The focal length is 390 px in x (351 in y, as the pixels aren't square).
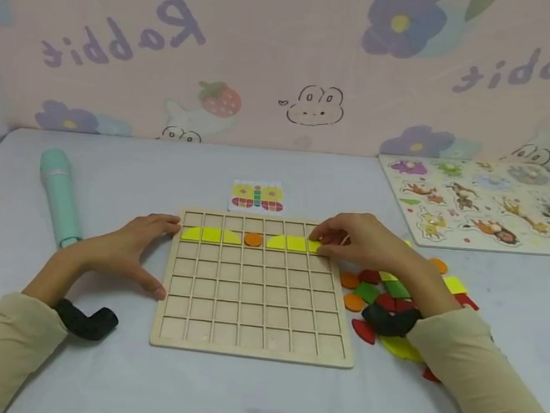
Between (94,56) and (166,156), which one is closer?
(94,56)

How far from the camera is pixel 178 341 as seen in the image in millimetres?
433

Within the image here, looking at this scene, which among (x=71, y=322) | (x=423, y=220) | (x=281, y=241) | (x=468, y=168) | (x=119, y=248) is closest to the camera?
(x=71, y=322)

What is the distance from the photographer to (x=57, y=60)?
0.532 m

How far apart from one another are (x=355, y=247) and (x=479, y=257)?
0.692ft

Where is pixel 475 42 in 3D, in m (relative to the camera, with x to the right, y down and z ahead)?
(0.269, -0.248, 0.560)

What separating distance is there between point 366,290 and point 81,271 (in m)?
0.342

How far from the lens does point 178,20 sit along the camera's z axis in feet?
1.616

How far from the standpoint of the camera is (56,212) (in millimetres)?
506

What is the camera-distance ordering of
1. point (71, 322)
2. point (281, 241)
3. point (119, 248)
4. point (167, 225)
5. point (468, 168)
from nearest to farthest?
1. point (71, 322)
2. point (119, 248)
3. point (167, 225)
4. point (281, 241)
5. point (468, 168)

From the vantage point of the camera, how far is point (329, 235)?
556mm

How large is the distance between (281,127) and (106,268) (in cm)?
39.5

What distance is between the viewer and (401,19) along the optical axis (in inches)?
20.45

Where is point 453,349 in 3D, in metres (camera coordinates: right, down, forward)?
(0.161, 0.145, 0.409)

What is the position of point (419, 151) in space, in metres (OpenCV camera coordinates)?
(0.254, -0.111, 0.742)

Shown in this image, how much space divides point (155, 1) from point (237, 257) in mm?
389

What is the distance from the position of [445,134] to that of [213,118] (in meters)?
0.398

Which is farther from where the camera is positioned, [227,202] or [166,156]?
[166,156]

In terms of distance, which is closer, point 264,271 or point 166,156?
point 264,271

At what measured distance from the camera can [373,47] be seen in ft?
1.813

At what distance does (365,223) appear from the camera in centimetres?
49.9

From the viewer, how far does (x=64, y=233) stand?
486mm

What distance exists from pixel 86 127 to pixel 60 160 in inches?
4.67
